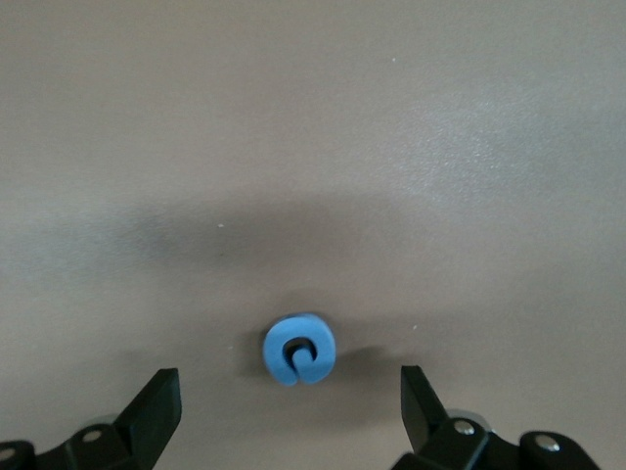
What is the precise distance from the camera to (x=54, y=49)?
0.172m

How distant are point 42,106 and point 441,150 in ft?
0.604

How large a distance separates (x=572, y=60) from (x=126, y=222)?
0.209m

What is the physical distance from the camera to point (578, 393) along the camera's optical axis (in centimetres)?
17.1

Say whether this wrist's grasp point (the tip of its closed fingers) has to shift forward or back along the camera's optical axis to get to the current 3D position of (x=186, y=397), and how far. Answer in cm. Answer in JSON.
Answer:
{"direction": "forward", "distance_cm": 1.9}

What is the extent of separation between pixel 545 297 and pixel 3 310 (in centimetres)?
25.8

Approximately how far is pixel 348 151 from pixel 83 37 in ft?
0.431

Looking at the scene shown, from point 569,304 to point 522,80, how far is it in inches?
3.93

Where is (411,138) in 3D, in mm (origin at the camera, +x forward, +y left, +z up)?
(165, -42, 43)

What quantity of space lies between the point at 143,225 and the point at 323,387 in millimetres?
114

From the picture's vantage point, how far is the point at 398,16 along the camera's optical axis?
0.528ft

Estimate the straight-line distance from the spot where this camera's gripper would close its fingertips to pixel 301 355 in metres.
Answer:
0.011

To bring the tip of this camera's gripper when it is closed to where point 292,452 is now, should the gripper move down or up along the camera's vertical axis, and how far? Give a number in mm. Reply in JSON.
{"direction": "down", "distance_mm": 45}

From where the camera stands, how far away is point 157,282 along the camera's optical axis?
0.179 meters

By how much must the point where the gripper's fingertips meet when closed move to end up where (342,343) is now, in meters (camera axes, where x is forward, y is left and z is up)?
(0.012, -0.024, 0.010)

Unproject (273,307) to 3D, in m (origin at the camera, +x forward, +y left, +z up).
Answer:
(0.176, 0.019, -0.033)

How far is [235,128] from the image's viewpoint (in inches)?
6.69

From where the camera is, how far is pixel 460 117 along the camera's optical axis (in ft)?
0.535

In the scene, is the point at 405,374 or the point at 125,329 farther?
the point at 125,329

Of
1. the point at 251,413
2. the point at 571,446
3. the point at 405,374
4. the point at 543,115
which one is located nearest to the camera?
the point at 571,446

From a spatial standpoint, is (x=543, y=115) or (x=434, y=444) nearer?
(x=434, y=444)

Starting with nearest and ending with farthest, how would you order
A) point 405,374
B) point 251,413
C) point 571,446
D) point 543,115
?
point 571,446 → point 405,374 → point 543,115 → point 251,413

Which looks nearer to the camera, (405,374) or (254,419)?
(405,374)

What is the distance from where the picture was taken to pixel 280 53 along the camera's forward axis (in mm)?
166

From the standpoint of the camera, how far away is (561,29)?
0.157 metres

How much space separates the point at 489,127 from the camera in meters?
0.163

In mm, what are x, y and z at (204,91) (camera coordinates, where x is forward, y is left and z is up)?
(169, 50, 65)
